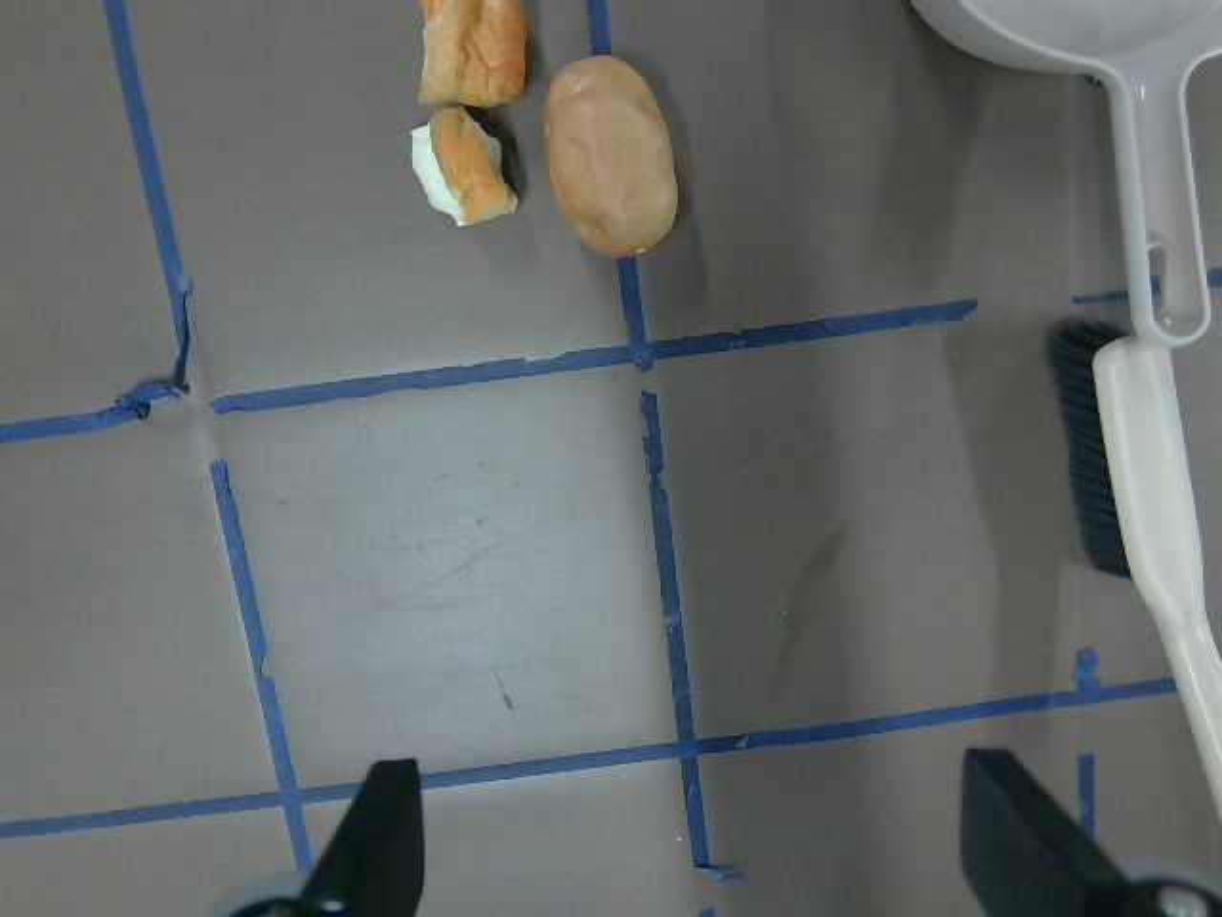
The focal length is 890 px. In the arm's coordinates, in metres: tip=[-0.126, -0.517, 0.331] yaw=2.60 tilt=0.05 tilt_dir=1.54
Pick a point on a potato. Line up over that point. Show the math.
Potato: at (604, 128)
Going straight down, the gripper lands at: (627, 470)
Gap right in the picture ≈ -0.009 m
Gap up in the picture ≈ 0.168 m
Picture right, in the arm's axes = (cos(yaw), sin(yaw)) = (cos(2.60), sin(2.60)) = (-0.857, 0.516)
Picture up, in the arm's axes = (-sin(yaw), cos(yaw)) = (-0.516, -0.857)
Move = gap right · picture right + gap up · picture up = -0.009 · (-0.857, 0.516) + 0.168 · (-0.516, -0.857) = (-0.079, -0.149) m
Target = tip + move = (-0.126, -0.517) + (-0.079, -0.149) = (-0.205, -0.666) m
Length of the move = √((-0.079)² + (-0.149)²) = 0.169 m
Already lined up (within 0.02 m)? 0.169 ≥ 0.02, so no
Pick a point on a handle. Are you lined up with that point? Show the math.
Handle: at (1159, 220)
Going straight down, the gripper lands at: (627, 470)
Gap right in the picture ≈ 0.242 m
Gap up in the picture ≈ 0.122 m
Picture right, in the arm's axes = (cos(yaw), sin(yaw)) = (cos(2.60), sin(2.60)) = (-0.857, 0.516)
Picture up, in the arm's axes = (-sin(yaw), cos(yaw)) = (-0.516, -0.857)
Move = gap right · picture right + gap up · picture up = 0.242 · (-0.857, 0.516) + 0.122 · (-0.516, -0.857) = (-0.270, 0.020) m
Target = tip + move = (-0.126, -0.517) + (-0.270, 0.020) = (-0.396, -0.497) m
Length of the move = √((-0.270)² + 0.020²) = 0.271 m
Lined up (within 0.02 m)? 0.271 ≥ 0.02, so no
